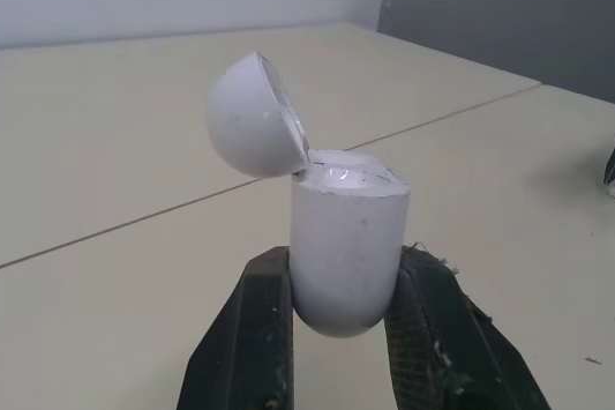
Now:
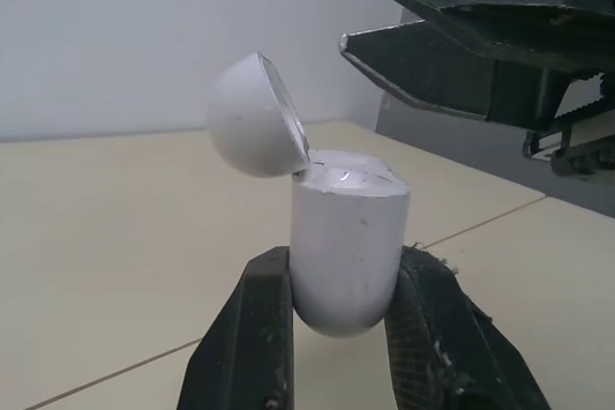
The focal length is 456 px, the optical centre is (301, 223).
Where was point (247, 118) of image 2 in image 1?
moved
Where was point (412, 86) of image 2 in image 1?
moved
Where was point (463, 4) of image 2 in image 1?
moved
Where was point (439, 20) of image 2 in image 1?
moved
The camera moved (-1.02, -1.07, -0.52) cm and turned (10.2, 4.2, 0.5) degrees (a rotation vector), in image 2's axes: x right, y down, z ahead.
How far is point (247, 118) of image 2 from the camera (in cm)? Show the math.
Same point in image 1: it moved, so can't triangulate
Depth by eye ≈ 7.5 cm
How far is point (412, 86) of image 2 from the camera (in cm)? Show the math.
Same point in image 1: it moved, so can't triangulate
Depth by eye ≈ 11.6 cm
